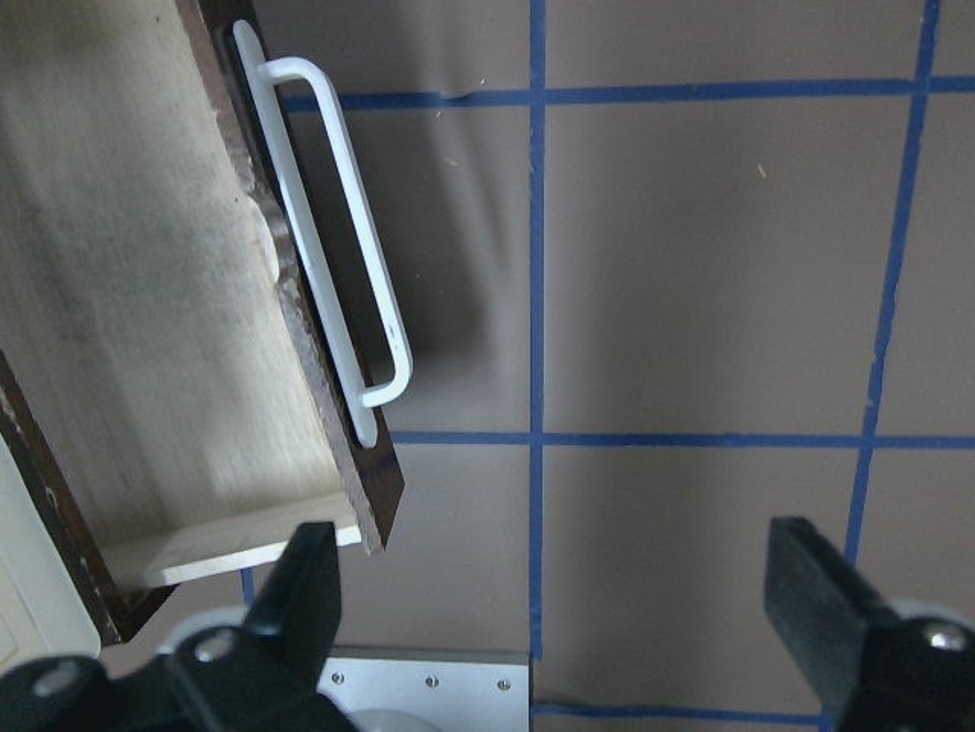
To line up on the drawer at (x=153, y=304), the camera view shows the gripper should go up.
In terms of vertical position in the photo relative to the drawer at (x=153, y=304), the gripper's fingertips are further down.
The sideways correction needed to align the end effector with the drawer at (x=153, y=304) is 20.4cm to the left.
